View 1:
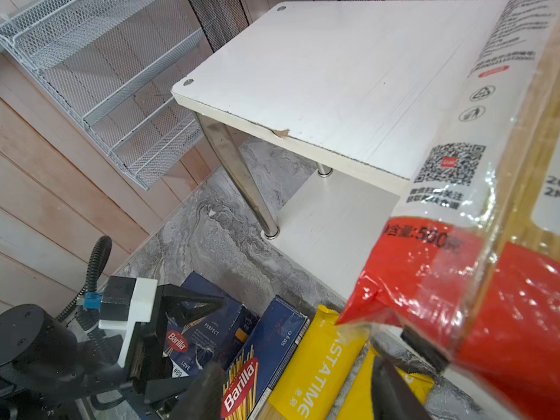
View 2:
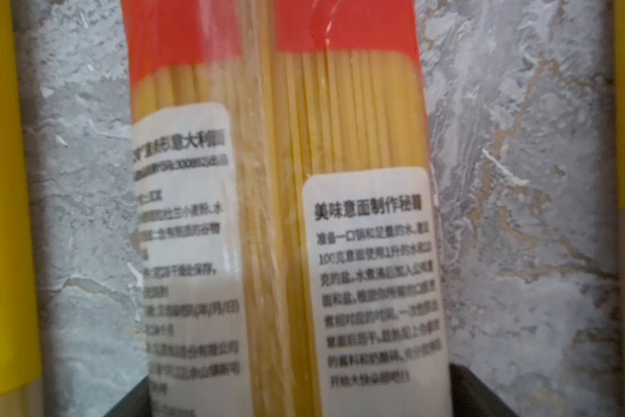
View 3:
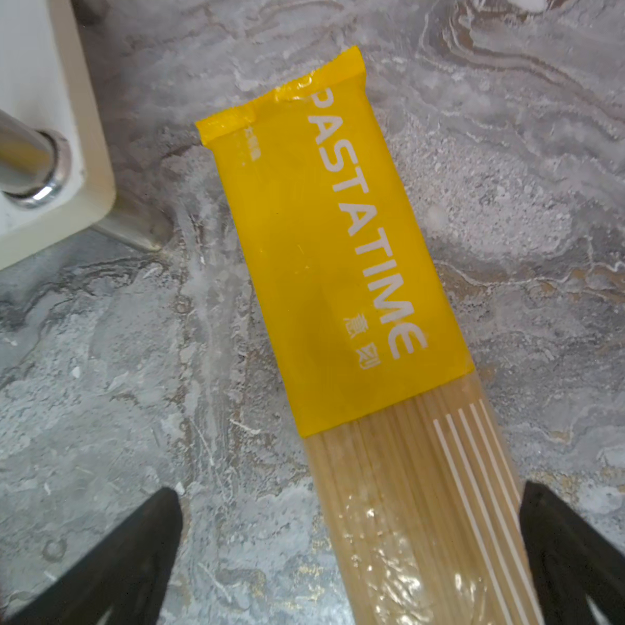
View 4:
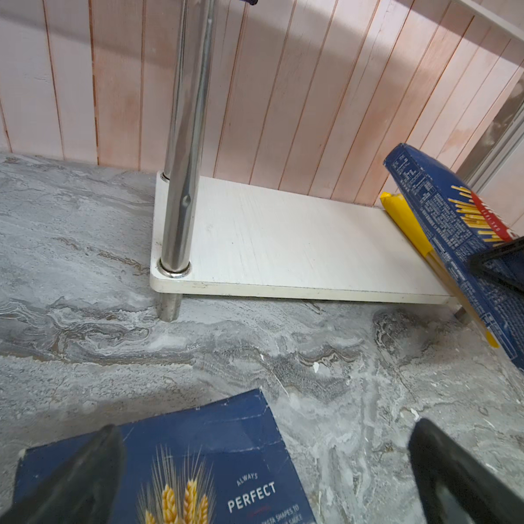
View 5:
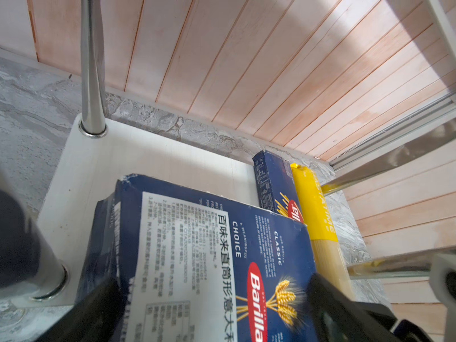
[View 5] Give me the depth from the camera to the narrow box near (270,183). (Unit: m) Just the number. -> 0.321
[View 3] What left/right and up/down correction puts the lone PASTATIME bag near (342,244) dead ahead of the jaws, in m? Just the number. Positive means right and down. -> 0.000, -0.040
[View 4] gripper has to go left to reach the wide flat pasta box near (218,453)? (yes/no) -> Yes.
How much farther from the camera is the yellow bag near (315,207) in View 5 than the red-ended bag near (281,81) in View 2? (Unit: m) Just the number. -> 0.300
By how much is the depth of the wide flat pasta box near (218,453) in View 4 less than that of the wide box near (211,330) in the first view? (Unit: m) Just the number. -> 0.277
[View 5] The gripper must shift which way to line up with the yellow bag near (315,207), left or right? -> right
